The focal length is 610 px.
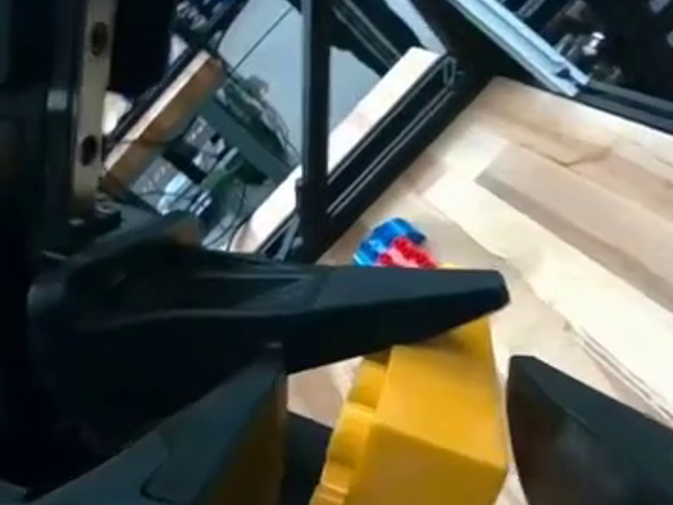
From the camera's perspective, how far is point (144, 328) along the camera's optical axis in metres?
0.12

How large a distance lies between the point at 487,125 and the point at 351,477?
490 mm

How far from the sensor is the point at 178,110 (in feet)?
4.88

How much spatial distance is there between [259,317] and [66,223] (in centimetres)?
5.3

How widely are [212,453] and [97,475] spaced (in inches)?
0.48

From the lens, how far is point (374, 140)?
2.013 feet

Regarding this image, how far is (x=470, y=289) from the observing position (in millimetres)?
114

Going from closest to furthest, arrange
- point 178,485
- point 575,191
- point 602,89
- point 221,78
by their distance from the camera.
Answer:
point 178,485 → point 575,191 → point 602,89 → point 221,78

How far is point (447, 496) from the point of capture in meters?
0.08

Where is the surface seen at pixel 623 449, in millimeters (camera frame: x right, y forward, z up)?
(33, 69, -23)

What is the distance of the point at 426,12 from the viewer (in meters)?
0.53

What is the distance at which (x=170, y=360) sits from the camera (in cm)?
12.3

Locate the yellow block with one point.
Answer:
[413, 455]

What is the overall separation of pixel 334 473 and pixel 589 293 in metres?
0.31

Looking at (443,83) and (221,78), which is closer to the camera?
(443,83)

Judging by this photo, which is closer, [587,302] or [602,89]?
[587,302]

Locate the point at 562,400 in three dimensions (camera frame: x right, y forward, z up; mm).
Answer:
(32, 85, -21)

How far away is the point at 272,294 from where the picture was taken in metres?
0.12
